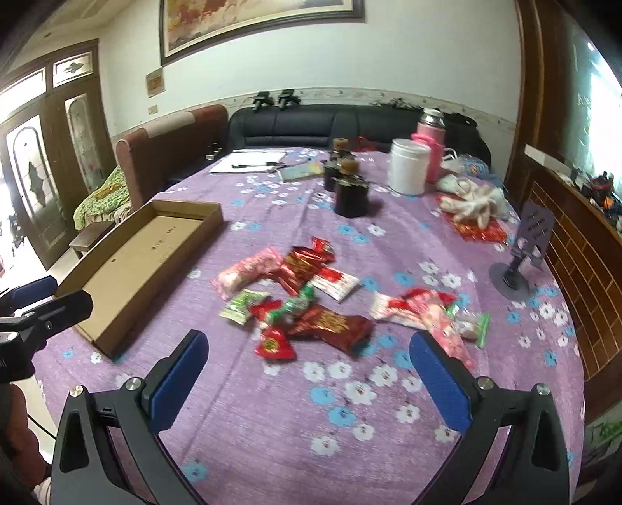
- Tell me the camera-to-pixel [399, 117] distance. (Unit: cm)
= 123.1
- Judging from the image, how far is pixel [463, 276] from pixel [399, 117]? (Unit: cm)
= 138.5
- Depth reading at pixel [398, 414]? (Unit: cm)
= 16.4
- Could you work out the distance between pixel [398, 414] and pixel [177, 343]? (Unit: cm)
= 23.2
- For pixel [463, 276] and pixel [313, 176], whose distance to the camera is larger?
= pixel [313, 176]
